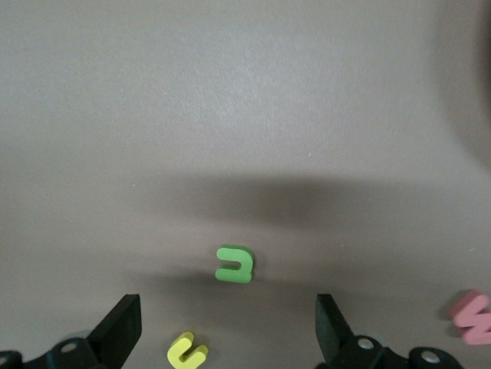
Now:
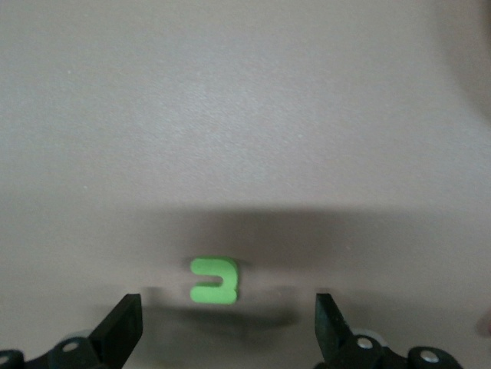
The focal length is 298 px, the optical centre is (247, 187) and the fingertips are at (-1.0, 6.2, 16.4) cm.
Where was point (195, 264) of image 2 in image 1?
[219, 251]
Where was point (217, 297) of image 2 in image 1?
[236, 278]
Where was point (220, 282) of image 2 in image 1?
[239, 266]
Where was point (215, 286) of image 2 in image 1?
[235, 269]
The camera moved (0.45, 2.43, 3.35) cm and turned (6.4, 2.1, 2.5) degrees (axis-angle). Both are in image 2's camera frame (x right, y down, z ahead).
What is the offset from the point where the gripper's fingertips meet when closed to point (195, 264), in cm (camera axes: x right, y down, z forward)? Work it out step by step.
In image 1: (219, 251)
Lens distortion: small
With the camera's turn undone = (219, 251) rotated by (-6.4, -2.1, -2.5) degrees = (211, 289)
Parallax in y = 289 - 264 = 25 px
Pixels from centre = 289 - 187 = 102 px
Depth = (focal length * move down - pixels from centre * move ahead) / parallax = (298 * 2.43 - 102 * 3.35) / 25 = (724.14 - 341.7) / 25 = 382.44 / 25 = 15.3 cm
Right of the camera = (x - centre x) * depth / focal length = (195 - 247) * 15.3 / 298 = -2.7 cm
Down from the camera = (y - centre y) * depth / focal length = (264 - 187) * 15.3 / 298 = 4.0 cm
Offset = (right, down, depth) - fingertips = (-2.7, 4.0, 15.3) - (-1.0, 6.2, 16.4) = (-1.7, -2.2, -1.1) cm
Between the fingers? no
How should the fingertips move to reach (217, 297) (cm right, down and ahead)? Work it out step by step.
In image 1: (236, 278)
Lens distortion: small
With the camera's turn undone = (236, 278) rotated by (-6.4, -2.1, -2.5) degrees = (229, 317)
Parallax in y = 317 - 297 = 20 px
Pixels from centre = 317 - 187 = 130 px
Depth = (focal length * move down - pixels from centre * move ahead) / parallax = (298 * 2.43 - 130 * 3.35) / 20 = (724.14 - 435.5) / 20 = 288.64 / 20 = 14.4 cm
Right of the camera = (x - centre x) * depth / focal length = (217 - 247) * 14.4 / 298 = -1.4 cm
Down from the camera = (y - centre y) * depth / focal length = (297 - 187) * 14.4 / 298 = 5.3 cm
Offset = (right, down, depth) - fingertips = (-1.4, 5.3, 14.4) - (-1.0, 6.2, 16.4) = (-0.4, -0.9, -2.0) cm
Between the fingers? maybe
